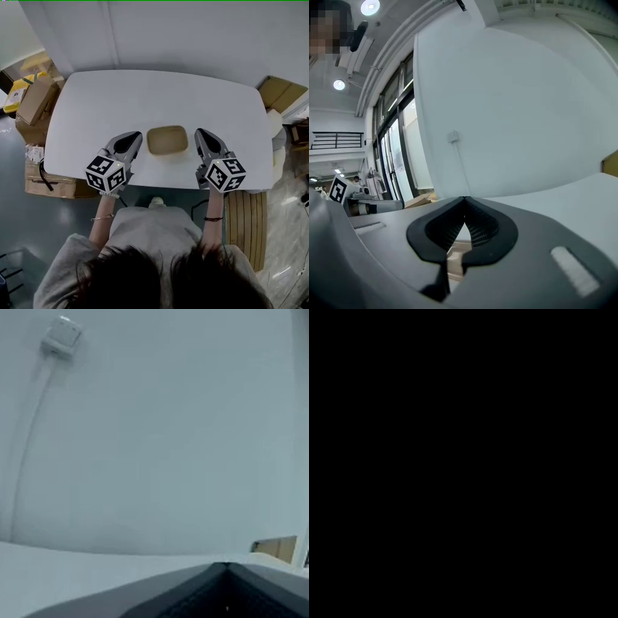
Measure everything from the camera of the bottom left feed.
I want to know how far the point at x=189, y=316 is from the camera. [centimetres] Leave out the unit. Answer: 66.3
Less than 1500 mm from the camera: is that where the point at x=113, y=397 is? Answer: yes
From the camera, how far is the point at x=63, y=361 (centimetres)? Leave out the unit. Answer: 53.1
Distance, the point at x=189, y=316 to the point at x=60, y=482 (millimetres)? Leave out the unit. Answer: 680
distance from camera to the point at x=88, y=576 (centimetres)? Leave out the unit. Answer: 43.9
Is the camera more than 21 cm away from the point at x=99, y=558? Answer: yes
